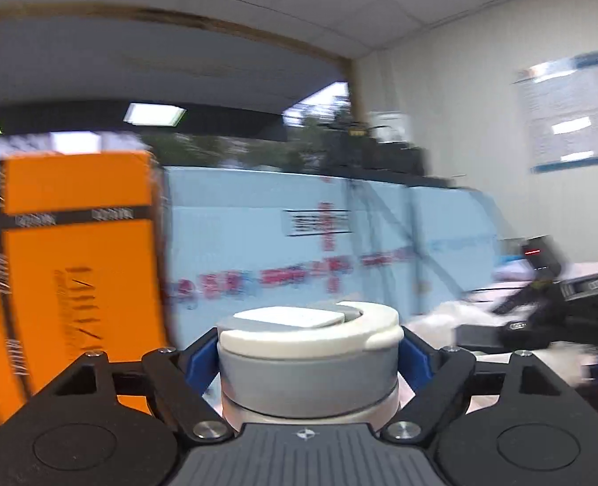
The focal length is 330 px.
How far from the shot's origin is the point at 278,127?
13.427 feet

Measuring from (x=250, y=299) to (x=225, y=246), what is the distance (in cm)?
7.2

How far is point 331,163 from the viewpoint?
1.897 feet

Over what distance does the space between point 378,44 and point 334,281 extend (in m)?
2.943

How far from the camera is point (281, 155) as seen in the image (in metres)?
3.957

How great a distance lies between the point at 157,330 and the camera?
0.308 meters

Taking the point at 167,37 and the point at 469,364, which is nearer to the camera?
the point at 469,364

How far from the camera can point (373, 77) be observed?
2.831 m

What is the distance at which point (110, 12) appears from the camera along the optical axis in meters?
1.629

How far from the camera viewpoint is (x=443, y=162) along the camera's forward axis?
7.921 feet

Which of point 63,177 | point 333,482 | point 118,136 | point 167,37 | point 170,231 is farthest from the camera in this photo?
point 118,136

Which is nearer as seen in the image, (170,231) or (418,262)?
(170,231)

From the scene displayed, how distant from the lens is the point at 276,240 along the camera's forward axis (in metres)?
0.437

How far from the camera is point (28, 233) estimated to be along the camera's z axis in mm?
225

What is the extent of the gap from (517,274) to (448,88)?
6.705 feet

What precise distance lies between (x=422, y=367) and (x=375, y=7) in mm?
2762

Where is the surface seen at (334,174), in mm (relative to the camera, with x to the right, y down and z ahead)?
(59, -115, 544)

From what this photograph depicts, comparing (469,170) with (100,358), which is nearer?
(100,358)

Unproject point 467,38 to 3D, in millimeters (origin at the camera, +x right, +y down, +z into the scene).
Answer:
(1341, -1668, 2043)

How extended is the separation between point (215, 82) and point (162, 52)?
806 mm

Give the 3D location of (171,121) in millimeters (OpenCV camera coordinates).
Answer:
(-1511, -1445, 3558)

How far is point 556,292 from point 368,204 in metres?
0.441

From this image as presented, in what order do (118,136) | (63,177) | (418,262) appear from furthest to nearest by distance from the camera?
(118,136)
(418,262)
(63,177)
